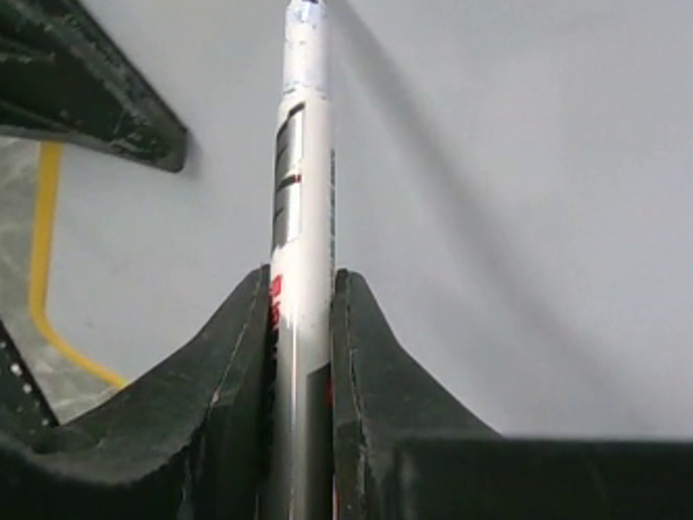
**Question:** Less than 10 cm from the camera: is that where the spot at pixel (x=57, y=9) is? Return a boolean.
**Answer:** false

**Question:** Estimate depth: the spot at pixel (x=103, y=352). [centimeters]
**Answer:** 29.2

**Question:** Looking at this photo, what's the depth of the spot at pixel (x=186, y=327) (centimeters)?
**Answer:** 25.8

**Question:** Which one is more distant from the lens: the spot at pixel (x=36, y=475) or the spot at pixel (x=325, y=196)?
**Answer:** spot at pixel (x=325, y=196)

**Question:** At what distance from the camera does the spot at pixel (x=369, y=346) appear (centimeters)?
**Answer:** 11.1

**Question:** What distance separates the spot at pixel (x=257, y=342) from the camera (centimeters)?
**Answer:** 11.5

